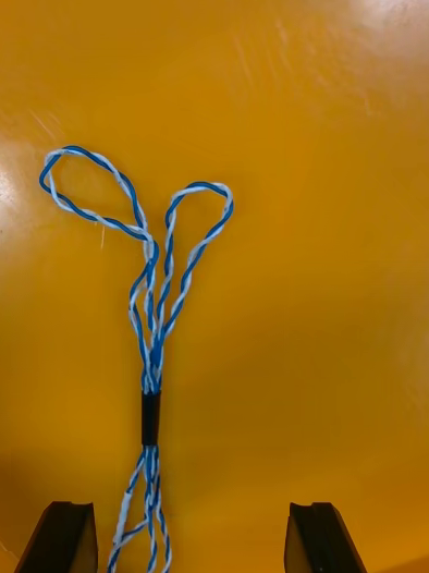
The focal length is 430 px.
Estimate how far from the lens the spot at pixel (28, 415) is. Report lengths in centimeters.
13 centimeters
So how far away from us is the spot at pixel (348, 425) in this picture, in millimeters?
143 millimeters
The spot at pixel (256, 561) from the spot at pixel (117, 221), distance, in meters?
0.14 meters
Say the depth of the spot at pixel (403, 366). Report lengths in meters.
0.14 meters
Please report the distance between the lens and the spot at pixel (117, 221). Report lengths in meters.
0.11 meters
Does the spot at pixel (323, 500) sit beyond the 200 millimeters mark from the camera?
no
